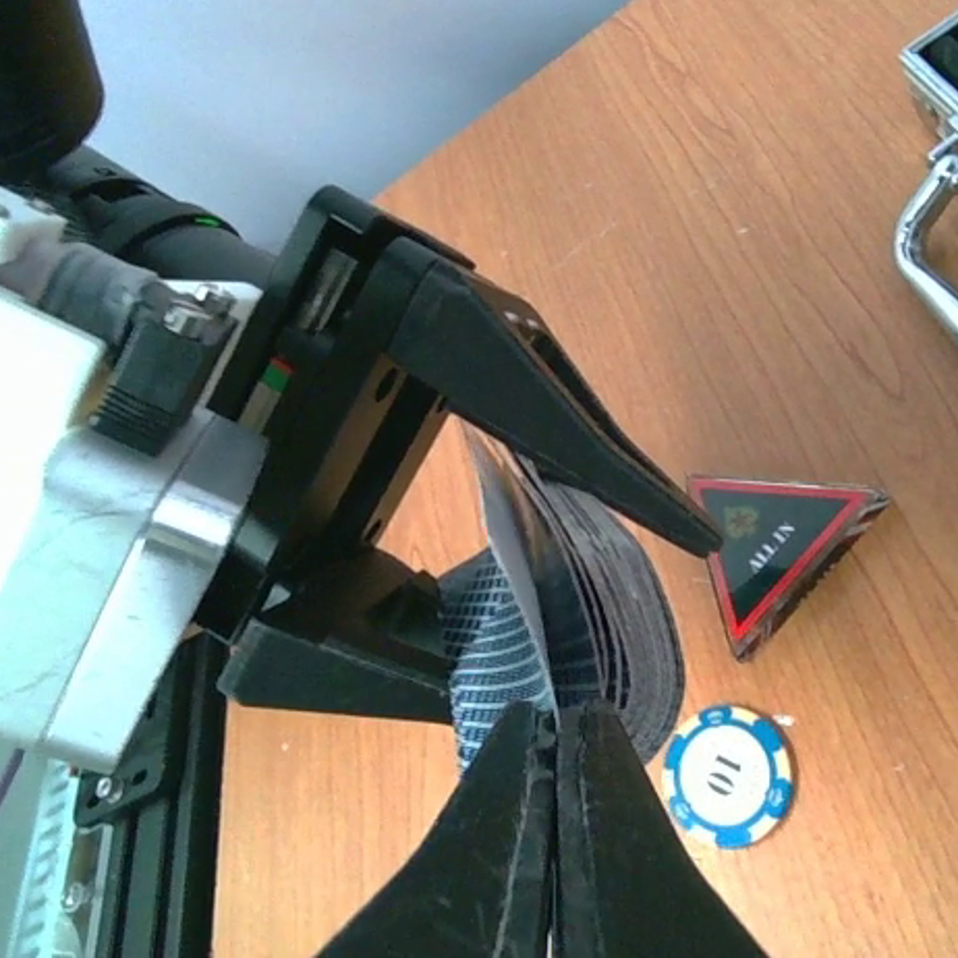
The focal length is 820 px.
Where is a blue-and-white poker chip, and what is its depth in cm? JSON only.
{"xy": [726, 759], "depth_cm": 24.0}
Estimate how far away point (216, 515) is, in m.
0.100
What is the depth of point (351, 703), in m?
0.165
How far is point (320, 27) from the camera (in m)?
0.508
